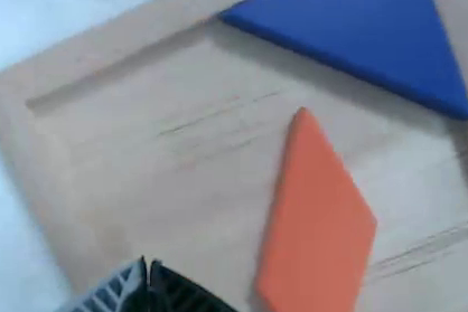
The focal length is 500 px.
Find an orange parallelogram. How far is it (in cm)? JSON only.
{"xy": [314, 240], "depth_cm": 13.3}
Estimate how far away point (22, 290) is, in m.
0.137
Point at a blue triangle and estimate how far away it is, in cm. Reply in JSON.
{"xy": [358, 15], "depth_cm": 12.0}
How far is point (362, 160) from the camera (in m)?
0.131
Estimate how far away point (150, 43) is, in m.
0.122
